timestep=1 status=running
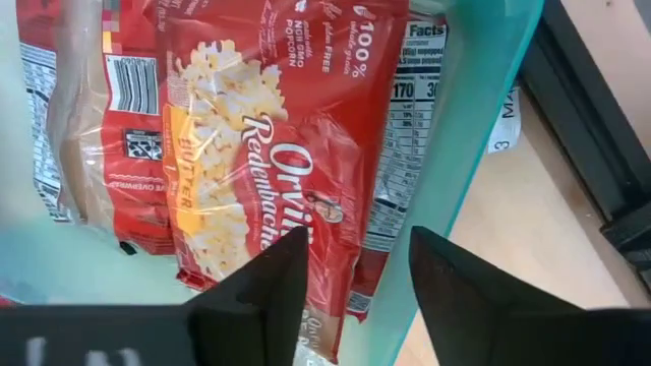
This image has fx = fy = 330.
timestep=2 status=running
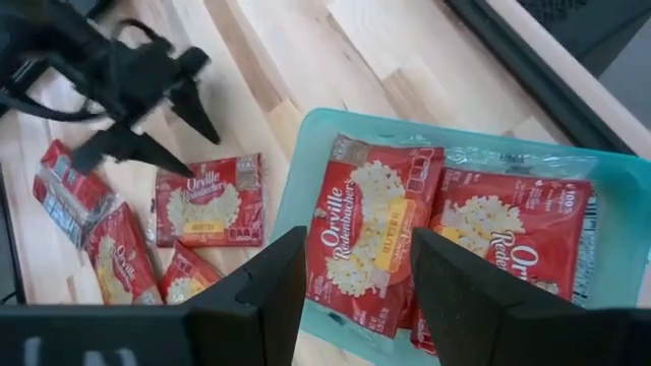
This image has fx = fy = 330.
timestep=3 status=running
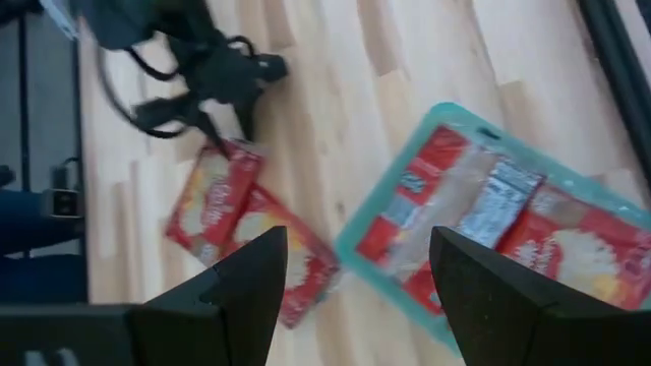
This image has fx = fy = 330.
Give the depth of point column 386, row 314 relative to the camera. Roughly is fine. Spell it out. three hundred forty-nine millimetres
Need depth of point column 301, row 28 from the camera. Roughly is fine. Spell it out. four hundred forty millimetres
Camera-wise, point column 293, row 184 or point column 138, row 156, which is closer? point column 293, row 184
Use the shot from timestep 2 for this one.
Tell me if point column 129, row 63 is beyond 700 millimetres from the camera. nope
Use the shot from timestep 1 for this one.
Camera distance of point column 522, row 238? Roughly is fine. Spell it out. one hundred fifty-four millimetres
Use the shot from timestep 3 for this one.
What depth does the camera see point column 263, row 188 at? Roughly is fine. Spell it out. four hundred seventeen millimetres
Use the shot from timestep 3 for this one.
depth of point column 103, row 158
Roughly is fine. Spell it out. five hundred fifty-four millimetres
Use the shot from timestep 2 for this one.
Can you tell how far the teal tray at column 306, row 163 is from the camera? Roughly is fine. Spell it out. two hundred ninety-eight millimetres
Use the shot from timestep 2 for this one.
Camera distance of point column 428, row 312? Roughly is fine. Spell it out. ninety-one millimetres
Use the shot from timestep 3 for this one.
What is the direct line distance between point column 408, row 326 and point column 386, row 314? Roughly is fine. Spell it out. twenty-four millimetres
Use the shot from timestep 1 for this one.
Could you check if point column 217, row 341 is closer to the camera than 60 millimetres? yep
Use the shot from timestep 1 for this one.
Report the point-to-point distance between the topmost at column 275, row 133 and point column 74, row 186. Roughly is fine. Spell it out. one hundred forty-two millimetres
